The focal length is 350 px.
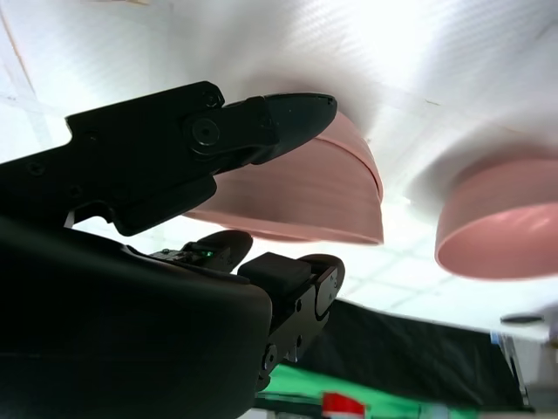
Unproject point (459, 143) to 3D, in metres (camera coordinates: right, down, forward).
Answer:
(0.130, -0.050, 0.248)

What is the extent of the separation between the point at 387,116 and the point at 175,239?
11.35 inches

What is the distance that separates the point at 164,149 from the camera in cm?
8.0

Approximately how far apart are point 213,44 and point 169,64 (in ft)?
0.107

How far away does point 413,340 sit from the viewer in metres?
0.780

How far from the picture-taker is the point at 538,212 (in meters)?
0.280

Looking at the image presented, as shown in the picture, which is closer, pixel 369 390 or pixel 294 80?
pixel 294 80

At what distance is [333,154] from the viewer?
0.172 m

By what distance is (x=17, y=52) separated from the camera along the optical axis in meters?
0.212

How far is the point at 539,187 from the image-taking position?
211 millimetres

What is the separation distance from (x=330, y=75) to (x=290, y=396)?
83.0cm

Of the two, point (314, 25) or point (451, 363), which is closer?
point (314, 25)

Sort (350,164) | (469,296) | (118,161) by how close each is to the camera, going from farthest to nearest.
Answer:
(469,296)
(350,164)
(118,161)

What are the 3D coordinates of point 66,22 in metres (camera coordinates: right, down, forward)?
(-0.121, -0.107, 0.192)

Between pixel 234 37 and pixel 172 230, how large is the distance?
10.08 inches

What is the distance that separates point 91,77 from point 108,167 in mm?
191

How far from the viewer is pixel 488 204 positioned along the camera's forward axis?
217mm

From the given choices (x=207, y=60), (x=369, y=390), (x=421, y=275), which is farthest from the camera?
(x=369, y=390)

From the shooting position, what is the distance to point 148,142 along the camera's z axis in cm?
7.8

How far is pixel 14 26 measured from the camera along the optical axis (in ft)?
0.646

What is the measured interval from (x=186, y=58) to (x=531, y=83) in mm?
207

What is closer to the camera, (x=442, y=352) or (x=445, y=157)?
(x=445, y=157)

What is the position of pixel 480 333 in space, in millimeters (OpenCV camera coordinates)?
(485, 296, 828)
